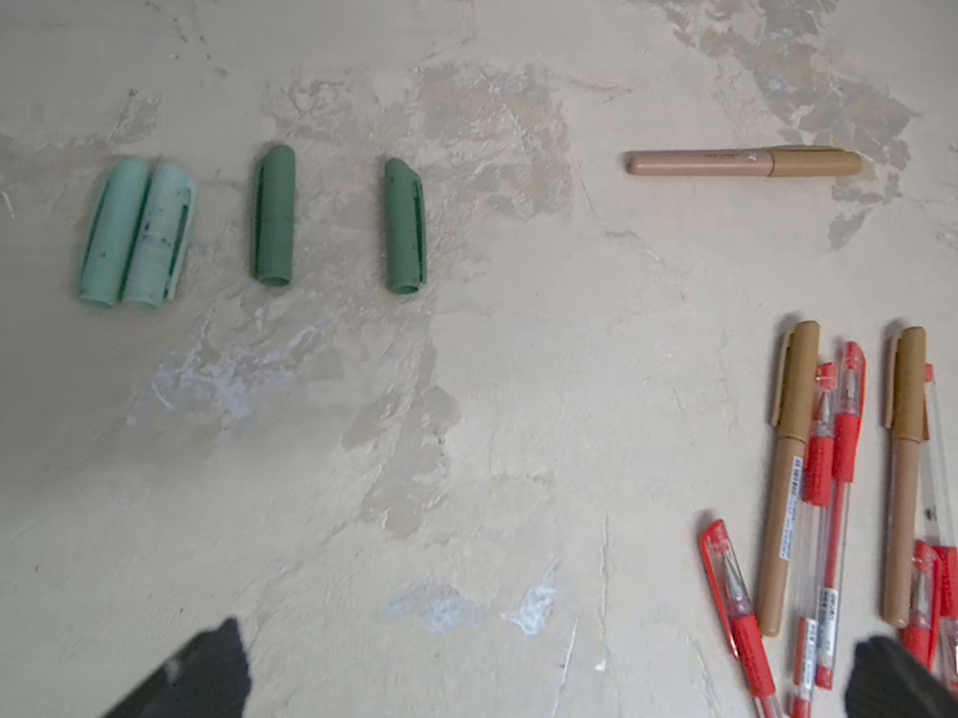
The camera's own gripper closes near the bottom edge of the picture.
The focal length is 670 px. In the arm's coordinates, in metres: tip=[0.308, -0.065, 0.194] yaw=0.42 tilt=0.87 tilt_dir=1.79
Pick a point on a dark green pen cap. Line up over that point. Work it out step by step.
Dark green pen cap: at (406, 237)
Spot straight below the gripper: (427, 618)
Offset right in the picture: about -0.018 m
Offset up in the picture: about 0.143 m
Picture right, in the arm's axes = (cos(yaw), sin(yaw)) = (cos(0.42), sin(0.42)) = (0.913, 0.408)
Picture up, in the arm's axes = (-sin(yaw), cos(yaw)) = (-0.408, 0.913)
Move = offset right * picture right + offset up * picture up = -0.018 * (0.913, 0.408) + 0.143 * (-0.408, 0.913) = (-0.075, 0.123) m
New position = tip + move = (0.308, -0.065) + (-0.075, 0.123) = (0.233, 0.058) m
Distance to move = sqrt((-0.075)^2 + 0.123^2) = 0.144 m
Lined up before moving (within 0.02 m)? 0.144 >= 0.02, so no
